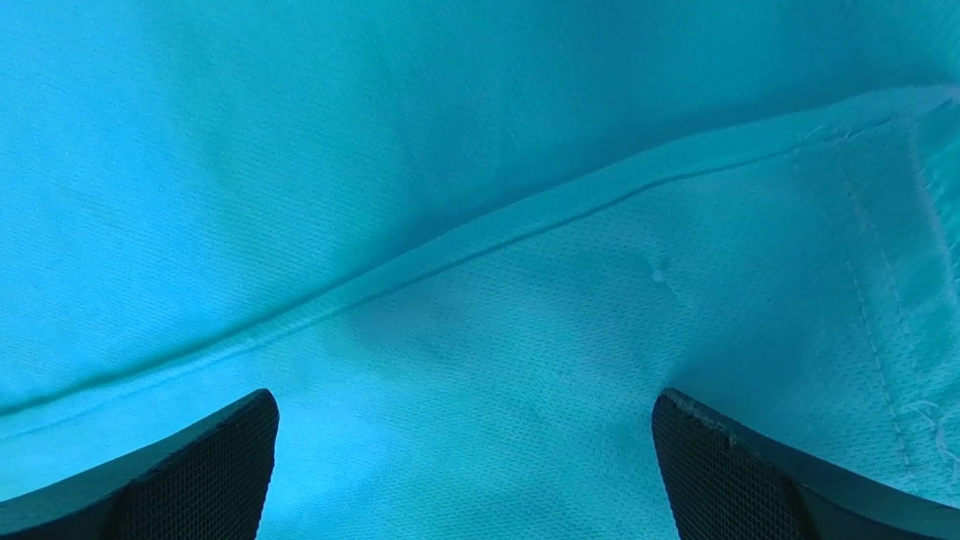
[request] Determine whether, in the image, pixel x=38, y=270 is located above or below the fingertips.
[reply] Above.
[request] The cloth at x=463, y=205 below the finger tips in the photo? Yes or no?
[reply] No.
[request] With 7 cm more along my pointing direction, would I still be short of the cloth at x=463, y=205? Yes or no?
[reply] No.
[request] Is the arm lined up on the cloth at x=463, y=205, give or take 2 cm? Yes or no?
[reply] No.
